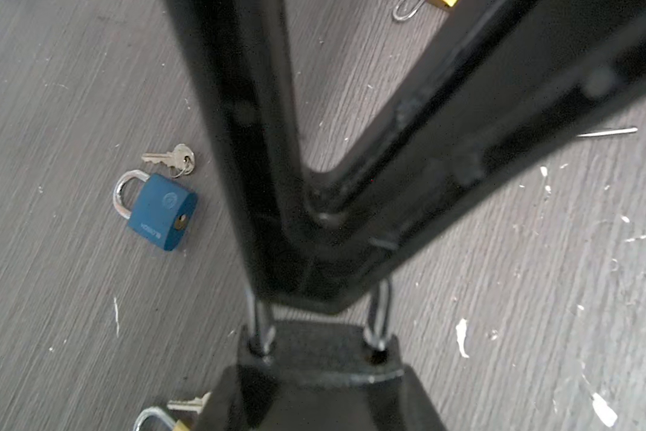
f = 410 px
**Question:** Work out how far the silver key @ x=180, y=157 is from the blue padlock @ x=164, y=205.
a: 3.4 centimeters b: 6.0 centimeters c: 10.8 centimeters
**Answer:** a

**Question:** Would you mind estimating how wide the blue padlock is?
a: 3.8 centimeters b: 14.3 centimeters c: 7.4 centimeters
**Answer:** a

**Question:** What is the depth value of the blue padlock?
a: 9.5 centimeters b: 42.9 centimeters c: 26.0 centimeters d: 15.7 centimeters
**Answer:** c

